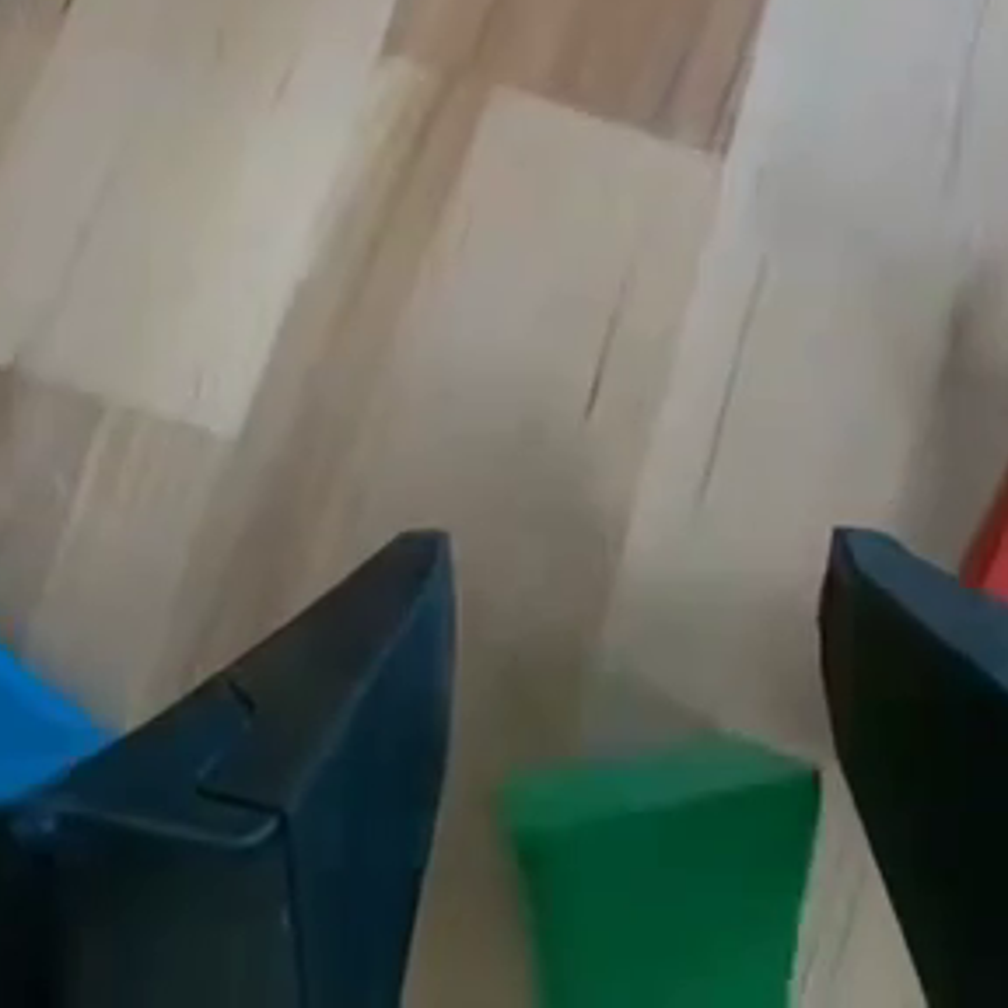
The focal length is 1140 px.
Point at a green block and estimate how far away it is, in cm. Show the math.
Position in the image: (663, 838)
Endpoints: (523, 873), (806, 873)
Span in the image = 806 - 523 = 283 px
Physical span ~ 2.9 cm
Distance = focal length * physical span / span in the image = 1140 * 2.9 / 283 = 11.7 cm
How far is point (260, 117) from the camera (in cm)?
13.4
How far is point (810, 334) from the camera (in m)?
0.138
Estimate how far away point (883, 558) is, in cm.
9.8
